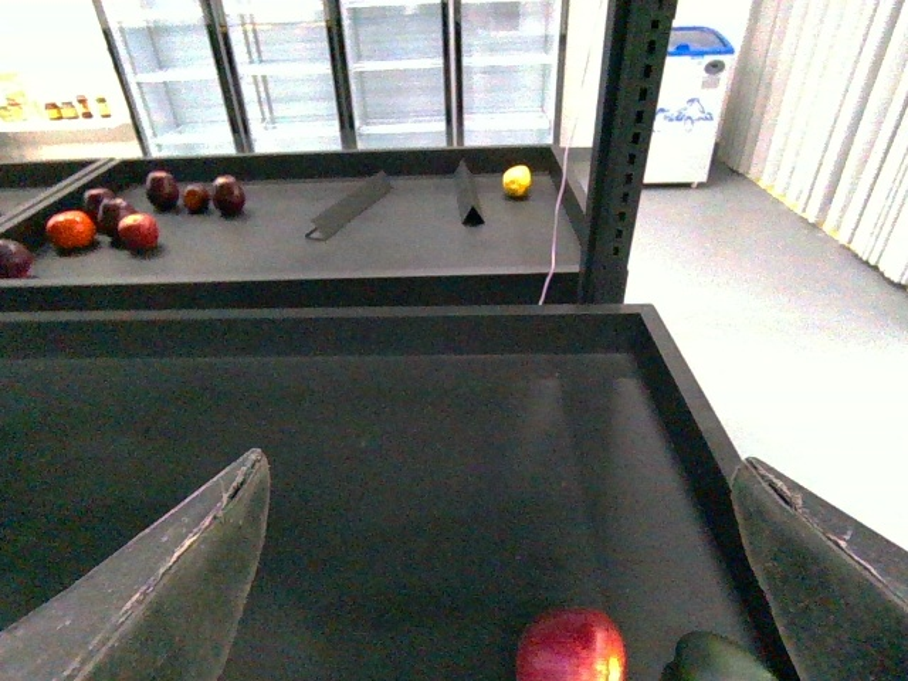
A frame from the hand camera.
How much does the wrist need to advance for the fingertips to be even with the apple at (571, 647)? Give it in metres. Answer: 0.167 metres ahead.
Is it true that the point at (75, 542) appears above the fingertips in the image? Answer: No.
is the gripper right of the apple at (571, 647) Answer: No.
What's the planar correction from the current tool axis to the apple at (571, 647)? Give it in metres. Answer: The gripper should go 0.076 metres to the right and 0.322 metres down.
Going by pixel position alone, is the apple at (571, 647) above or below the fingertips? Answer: In the image, the apple at (571, 647) is below the fingertips.
